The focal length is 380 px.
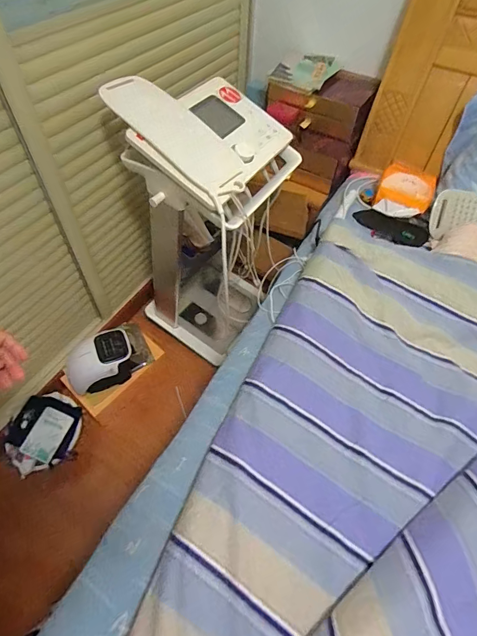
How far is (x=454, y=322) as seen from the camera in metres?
0.889

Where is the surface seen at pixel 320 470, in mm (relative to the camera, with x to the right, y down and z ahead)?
(145, 260, 732)

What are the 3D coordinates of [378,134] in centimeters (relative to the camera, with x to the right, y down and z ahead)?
(45.4, -61.3, 115.9)

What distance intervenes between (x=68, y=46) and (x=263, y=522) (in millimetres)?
1022

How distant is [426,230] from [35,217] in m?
1.077

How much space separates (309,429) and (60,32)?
0.963 meters

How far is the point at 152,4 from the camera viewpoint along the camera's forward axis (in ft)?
2.806

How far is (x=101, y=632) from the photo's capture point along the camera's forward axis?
0.644m

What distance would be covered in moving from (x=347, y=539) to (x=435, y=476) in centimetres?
19.4

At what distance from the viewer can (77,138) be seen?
88.5 centimetres

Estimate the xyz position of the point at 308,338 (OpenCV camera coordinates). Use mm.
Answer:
(149, 31, 836)

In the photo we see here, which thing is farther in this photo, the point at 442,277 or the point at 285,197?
the point at 285,197

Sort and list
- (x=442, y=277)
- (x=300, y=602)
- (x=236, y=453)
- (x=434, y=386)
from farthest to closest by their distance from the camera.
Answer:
(x=442, y=277), (x=434, y=386), (x=236, y=453), (x=300, y=602)

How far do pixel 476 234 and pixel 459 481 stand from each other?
0.623m

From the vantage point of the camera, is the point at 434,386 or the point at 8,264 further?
the point at 8,264

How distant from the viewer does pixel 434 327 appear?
2.915ft

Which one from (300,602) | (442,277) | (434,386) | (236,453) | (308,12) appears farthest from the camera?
(308,12)

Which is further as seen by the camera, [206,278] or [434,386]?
[206,278]

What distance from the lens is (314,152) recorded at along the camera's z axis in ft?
3.951

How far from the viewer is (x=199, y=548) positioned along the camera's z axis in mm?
664

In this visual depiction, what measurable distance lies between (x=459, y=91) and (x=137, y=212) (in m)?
1.073

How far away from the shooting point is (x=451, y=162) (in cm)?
109.1

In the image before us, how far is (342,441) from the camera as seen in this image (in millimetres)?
756
